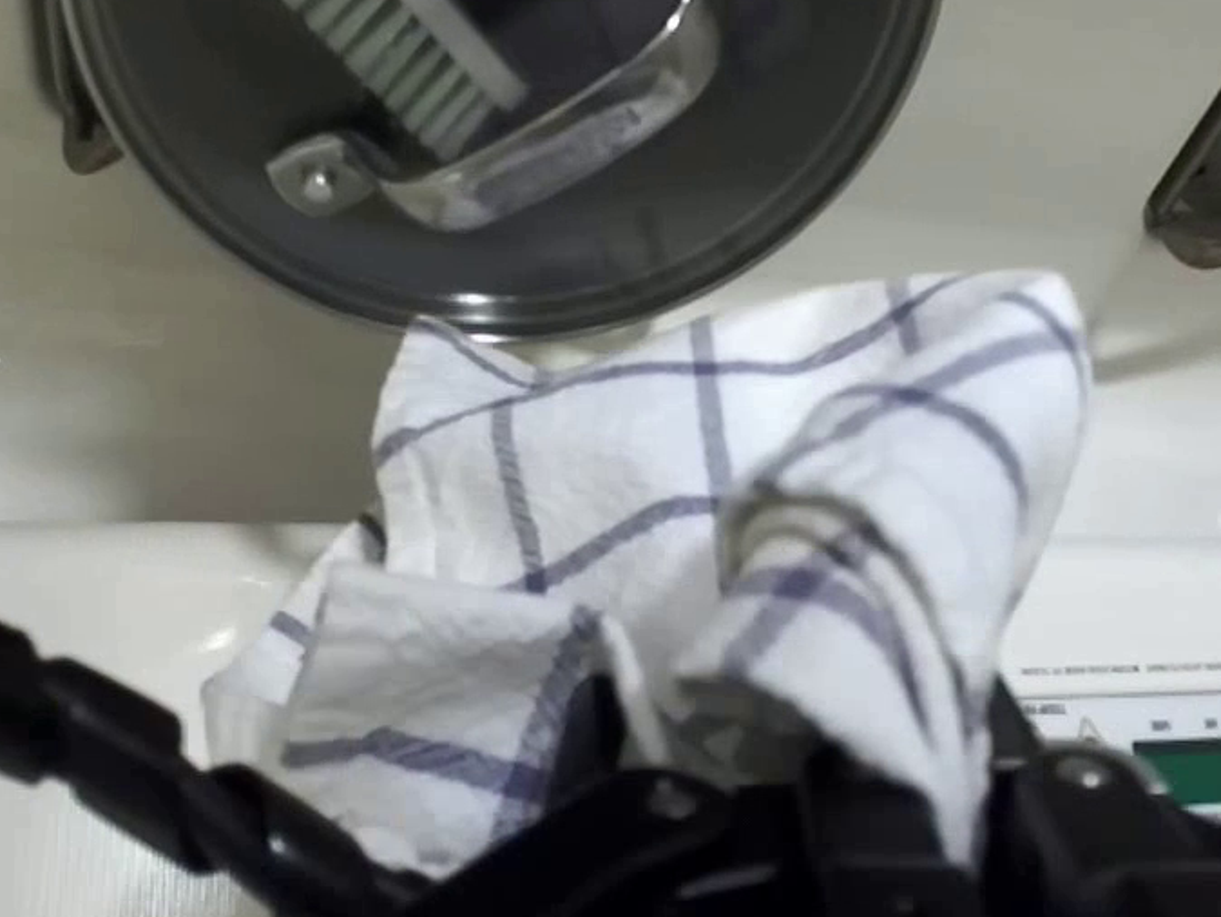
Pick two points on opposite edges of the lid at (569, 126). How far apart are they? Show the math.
Physical size ≈ 15.8 cm
Endpoints: (109, 126), (884, 126)
Apparent size = 884 - 109 = 775 px
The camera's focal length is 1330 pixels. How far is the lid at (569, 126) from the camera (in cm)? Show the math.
Depth = focal length × physical size / apparent size = 1330 × 15.8 / 775 = 27.1 cm
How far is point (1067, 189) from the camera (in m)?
0.510
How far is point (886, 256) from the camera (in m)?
0.523
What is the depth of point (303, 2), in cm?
28.4
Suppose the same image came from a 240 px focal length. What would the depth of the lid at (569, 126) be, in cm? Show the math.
Depth = focal length × physical size / apparent size = 240 × 15.8 / 775 = 4.9 cm
